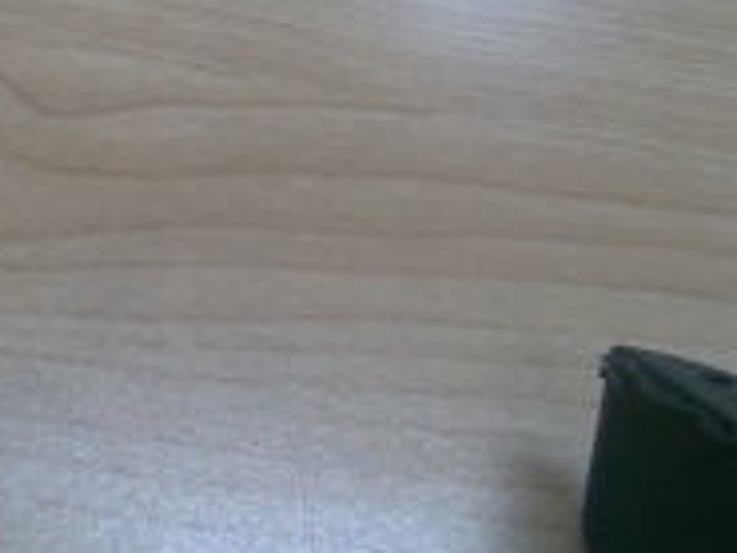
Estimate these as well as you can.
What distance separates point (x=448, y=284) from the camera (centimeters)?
Close to 13.0 centimeters.
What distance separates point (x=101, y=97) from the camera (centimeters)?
Close to 13.5 centimeters.
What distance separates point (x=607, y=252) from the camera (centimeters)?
Close to 13.8 centimeters.
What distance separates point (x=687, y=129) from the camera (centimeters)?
Close to 15.3 centimeters.
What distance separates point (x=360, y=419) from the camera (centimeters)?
Close to 11.6 centimeters.
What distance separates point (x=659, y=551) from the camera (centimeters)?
Close to 8.7 centimeters.
